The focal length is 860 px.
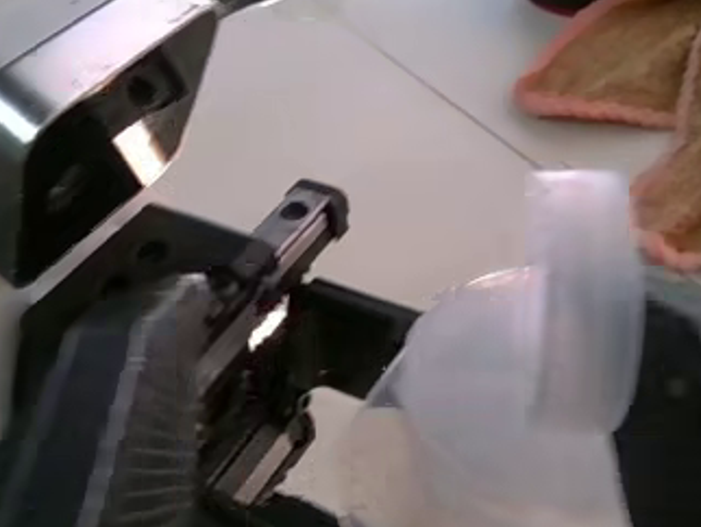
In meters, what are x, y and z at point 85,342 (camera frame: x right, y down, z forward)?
(-0.025, 0.007, 0.079)

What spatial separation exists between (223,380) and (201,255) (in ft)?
0.077

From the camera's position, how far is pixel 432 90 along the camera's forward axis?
548 millimetres

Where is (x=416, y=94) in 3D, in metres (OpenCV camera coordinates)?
(0.042, -0.107, 0.546)

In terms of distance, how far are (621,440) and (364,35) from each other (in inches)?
21.74

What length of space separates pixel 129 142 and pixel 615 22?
1.606 ft

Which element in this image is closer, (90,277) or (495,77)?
(90,277)

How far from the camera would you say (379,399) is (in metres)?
0.110

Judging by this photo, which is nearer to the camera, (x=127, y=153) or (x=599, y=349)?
(x=599, y=349)

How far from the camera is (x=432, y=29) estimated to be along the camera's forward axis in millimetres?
604

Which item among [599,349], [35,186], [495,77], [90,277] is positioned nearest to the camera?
[599,349]

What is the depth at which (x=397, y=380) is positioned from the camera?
107mm

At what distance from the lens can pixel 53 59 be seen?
10.6 centimetres

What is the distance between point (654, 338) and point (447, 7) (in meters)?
0.574

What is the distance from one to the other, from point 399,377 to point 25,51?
6.2 centimetres

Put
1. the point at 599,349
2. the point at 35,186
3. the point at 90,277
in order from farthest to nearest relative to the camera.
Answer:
1. the point at 90,277
2. the point at 35,186
3. the point at 599,349

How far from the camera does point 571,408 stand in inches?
3.60

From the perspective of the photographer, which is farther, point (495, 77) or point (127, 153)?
point (495, 77)

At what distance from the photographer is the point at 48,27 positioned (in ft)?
0.353

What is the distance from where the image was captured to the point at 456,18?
1.996ft

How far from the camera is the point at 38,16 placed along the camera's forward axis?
108mm

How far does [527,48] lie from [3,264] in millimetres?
496

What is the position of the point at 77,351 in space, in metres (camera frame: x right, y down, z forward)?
(-0.025, 0.008, 0.077)
